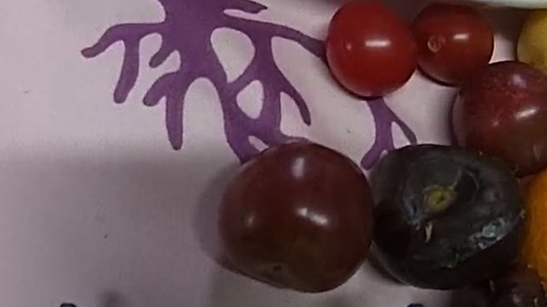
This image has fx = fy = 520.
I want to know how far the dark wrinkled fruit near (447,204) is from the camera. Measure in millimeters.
133mm.
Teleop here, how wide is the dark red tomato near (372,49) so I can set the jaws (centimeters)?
It measures about 3cm.
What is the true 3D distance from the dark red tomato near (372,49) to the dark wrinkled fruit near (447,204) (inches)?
It's about 2in.
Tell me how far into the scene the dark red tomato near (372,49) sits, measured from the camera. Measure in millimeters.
About 151mm.
